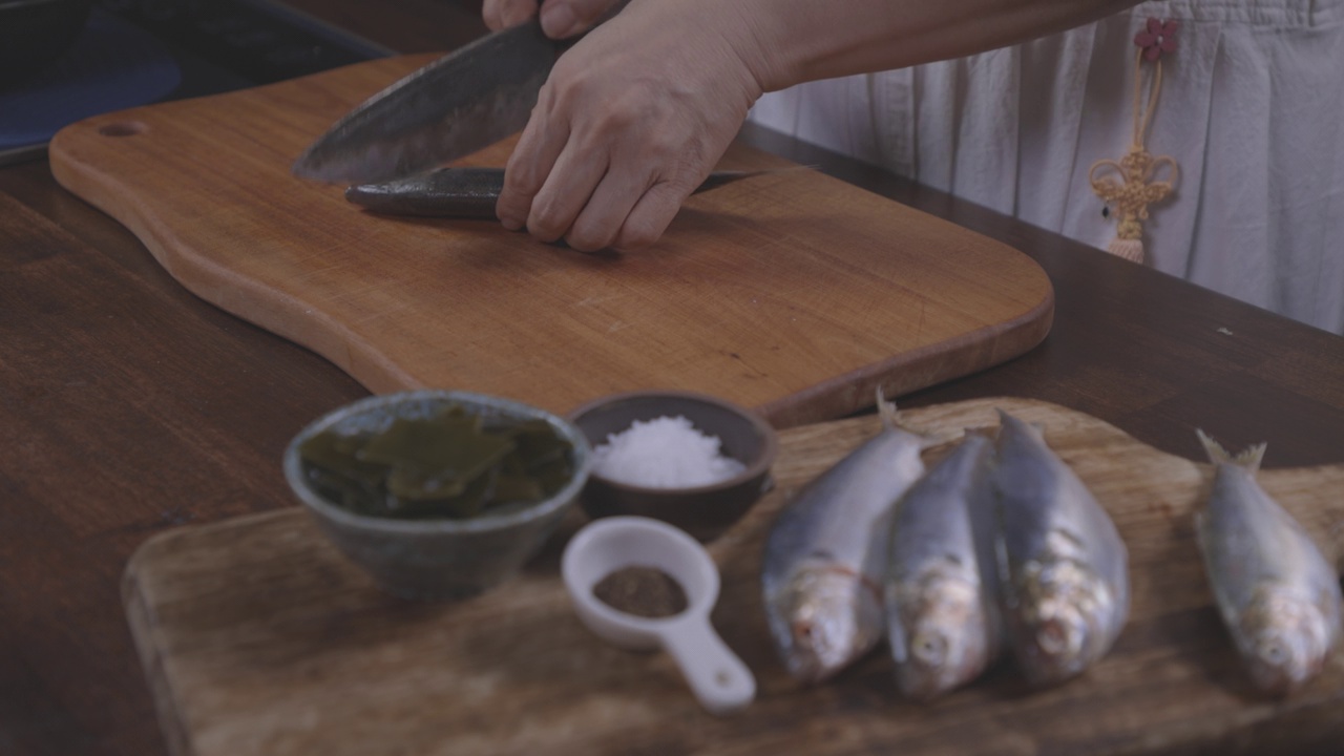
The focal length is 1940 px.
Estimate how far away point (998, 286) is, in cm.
93.7
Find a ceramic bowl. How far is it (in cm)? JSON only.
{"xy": [437, 539], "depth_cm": 67.2}
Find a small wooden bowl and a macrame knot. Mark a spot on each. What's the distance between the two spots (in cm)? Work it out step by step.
Small wooden bowl: pixel (680, 501), depth ≈ 71.6 cm
Macrame knot: pixel (1138, 162), depth ≈ 108.9 cm
Gap across the image ≈ 30.8 cm
Depth gap = 108.9 − 71.6 = 37.3 cm
Straight-line distance = √(gap across the image² + depth gap²) = √(30.8² + 37.3²) = 48.4 cm
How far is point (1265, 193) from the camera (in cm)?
108.7
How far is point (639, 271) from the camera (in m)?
0.947
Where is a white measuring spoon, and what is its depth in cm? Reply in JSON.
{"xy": [663, 632], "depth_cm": 66.8}
